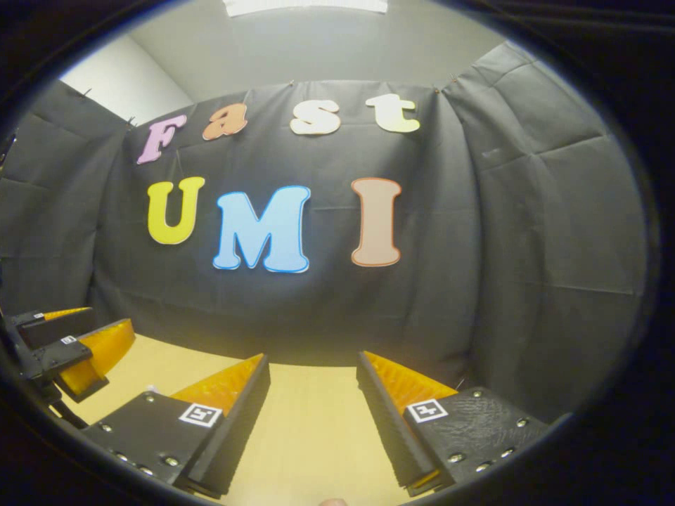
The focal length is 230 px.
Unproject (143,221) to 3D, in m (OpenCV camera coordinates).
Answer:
(-0.855, -0.171, 0.725)

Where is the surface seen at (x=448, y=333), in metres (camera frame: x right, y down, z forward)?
(0.363, 0.285, 0.622)

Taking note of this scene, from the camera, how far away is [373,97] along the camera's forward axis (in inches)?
29.81

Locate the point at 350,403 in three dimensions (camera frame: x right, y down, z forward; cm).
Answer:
(4.7, 43.6, 45.9)

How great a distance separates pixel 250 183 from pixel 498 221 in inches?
33.10

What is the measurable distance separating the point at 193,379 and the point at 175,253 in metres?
0.550

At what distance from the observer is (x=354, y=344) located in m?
0.696

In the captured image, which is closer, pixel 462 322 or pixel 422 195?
pixel 462 322

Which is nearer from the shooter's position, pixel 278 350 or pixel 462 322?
pixel 462 322

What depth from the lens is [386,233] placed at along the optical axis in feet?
2.233

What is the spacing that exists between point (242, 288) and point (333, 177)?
0.529 meters

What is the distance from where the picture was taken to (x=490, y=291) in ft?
1.822

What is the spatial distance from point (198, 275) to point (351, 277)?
559 millimetres

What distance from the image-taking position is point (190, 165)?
0.751 meters

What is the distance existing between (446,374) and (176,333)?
3.444 feet

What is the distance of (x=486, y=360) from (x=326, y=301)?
566 millimetres

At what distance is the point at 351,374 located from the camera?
2.046 feet

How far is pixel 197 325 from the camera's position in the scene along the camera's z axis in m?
0.711

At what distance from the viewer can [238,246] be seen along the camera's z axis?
735 mm

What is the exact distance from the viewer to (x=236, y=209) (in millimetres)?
727

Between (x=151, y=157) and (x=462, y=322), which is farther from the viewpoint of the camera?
(x=151, y=157)
